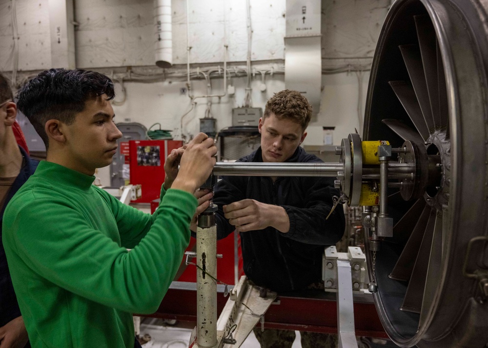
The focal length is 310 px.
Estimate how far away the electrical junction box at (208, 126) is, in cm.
424.2
